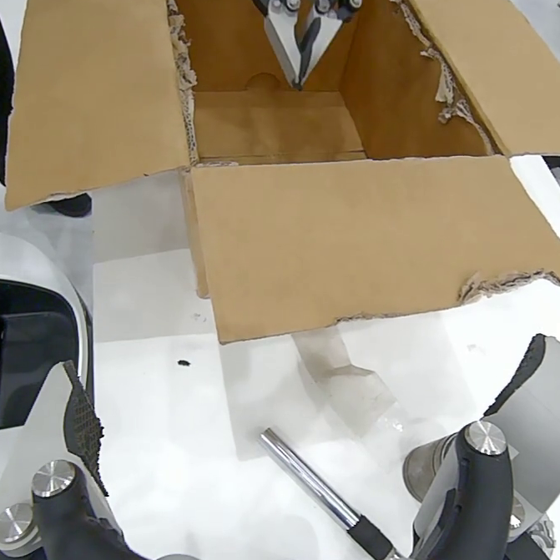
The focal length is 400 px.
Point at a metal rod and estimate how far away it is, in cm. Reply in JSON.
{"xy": [290, 463], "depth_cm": 32.6}
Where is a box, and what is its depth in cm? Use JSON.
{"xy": [365, 194], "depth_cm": 25.3}
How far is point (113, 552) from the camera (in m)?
0.07
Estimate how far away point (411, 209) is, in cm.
25.2
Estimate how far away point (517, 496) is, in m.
0.09
